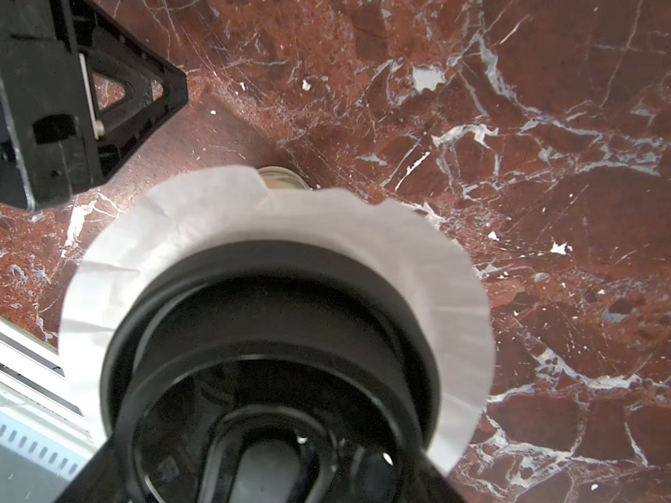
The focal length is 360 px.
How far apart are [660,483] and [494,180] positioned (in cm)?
33.6

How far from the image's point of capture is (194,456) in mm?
71

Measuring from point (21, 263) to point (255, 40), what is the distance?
24.5cm

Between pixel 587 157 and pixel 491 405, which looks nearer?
pixel 587 157

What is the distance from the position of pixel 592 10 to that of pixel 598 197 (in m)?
0.115

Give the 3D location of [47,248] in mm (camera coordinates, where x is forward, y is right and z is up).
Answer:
(242, -229, 2)

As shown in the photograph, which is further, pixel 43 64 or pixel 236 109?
pixel 236 109

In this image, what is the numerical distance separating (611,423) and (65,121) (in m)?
0.464

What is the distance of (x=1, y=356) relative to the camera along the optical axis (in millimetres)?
265

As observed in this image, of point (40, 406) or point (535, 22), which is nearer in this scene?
point (535, 22)

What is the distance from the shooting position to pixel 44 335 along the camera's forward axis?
0.266 metres

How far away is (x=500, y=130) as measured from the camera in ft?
0.882

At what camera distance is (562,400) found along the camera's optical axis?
36.4cm

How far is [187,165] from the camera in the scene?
23.9cm

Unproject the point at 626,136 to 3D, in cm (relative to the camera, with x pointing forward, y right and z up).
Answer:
(28.5, 18.7, 7.2)

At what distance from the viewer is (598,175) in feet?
0.959

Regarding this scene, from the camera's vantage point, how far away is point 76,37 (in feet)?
0.358

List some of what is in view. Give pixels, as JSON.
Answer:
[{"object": "black lid", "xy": [254, 274]}]
